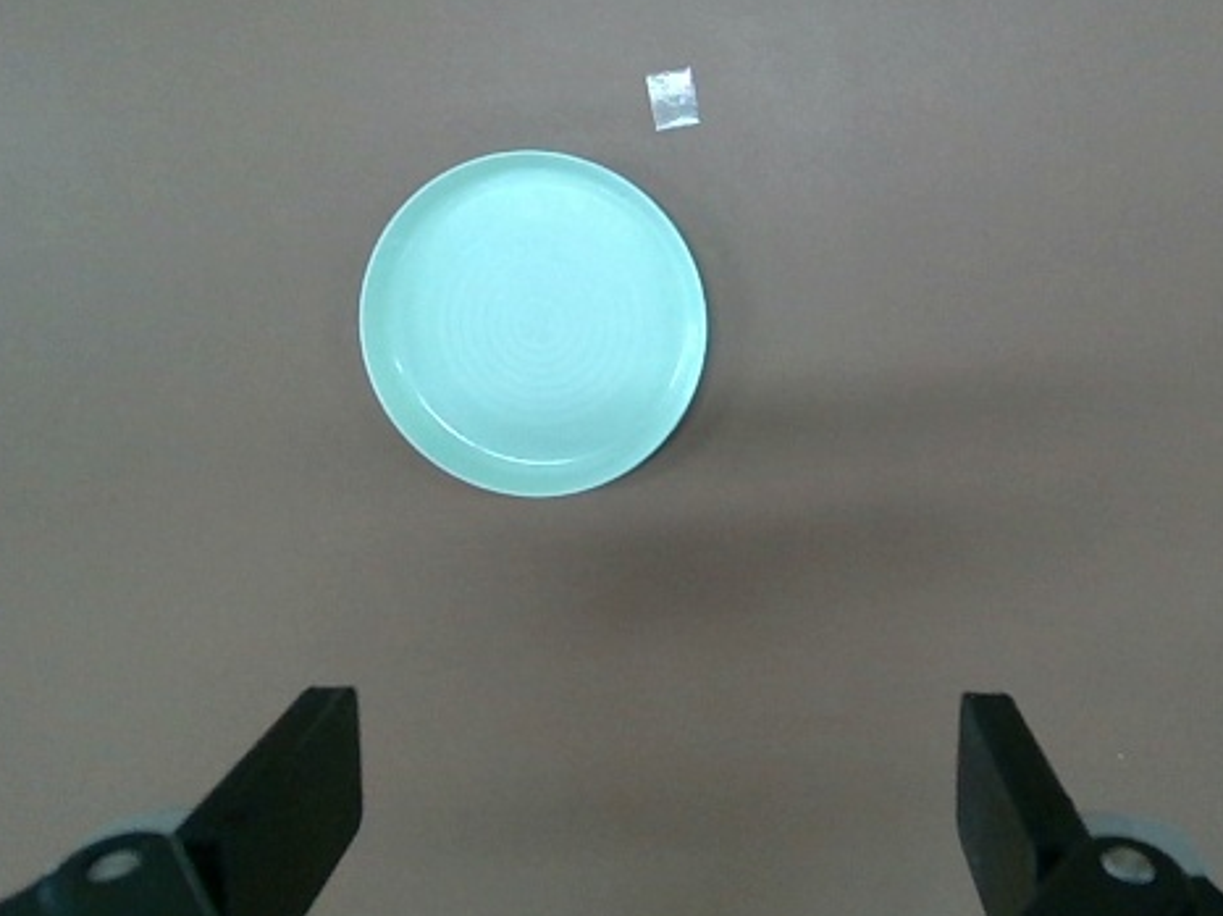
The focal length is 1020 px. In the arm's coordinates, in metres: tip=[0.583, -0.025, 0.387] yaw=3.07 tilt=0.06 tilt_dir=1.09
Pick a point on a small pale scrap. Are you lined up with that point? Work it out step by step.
Small pale scrap: pixel (675, 101)
Spot straight below the gripper: (726, 341)
Offset right in the image ≈ -0.025 m
Offset up in the image ≈ 0.129 m
Image right, in the arm's axes = (cos(yaw), sin(yaw)) = (cos(3.07), sin(3.07)) = (-0.997, 0.072)
Image up, in the arm's axes = (-sin(yaw), cos(yaw)) = (-0.072, -0.997)
Move = offset right * image right + offset up * image up = -0.025 * (-0.997, 0.072) + 0.129 * (-0.072, -0.997) = (0.016, -0.130) m
Target = tip + move = (0.583, -0.025) + (0.016, -0.130) = (0.599, -0.155) m
Length of the move = sqrt(0.016^2 + (-0.130)^2) = 0.131 m
Lined up (within 0.02 m)? 0.131 >= 0.02, so no
